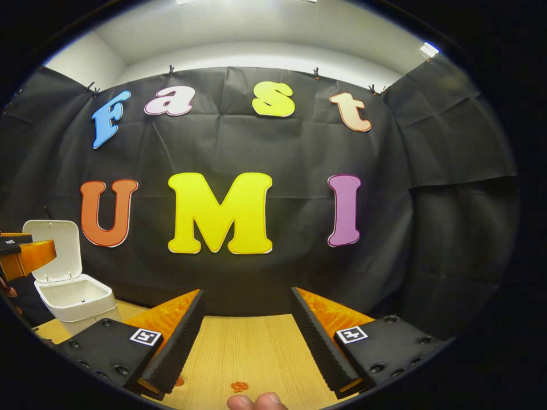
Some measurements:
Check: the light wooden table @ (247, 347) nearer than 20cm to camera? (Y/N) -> N
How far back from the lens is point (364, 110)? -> 80.3cm
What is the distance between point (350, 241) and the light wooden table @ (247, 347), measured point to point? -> 59.9cm
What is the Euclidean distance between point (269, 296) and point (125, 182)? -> 75.2cm
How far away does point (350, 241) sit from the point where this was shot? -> 68.6cm
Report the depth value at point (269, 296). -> 63.1cm
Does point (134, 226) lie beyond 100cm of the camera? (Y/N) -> N
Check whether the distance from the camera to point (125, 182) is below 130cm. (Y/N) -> Y
